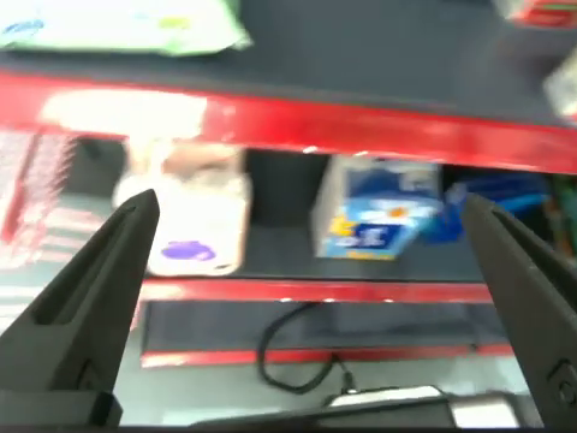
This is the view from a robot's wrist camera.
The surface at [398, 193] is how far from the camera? 52.5 centimetres
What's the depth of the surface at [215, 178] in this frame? 51.3 centimetres
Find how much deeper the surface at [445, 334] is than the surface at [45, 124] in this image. 76.0 centimetres
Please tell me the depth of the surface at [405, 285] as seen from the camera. 69.1 centimetres
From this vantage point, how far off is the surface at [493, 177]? 63.7 centimetres
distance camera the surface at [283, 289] 66.7 centimetres
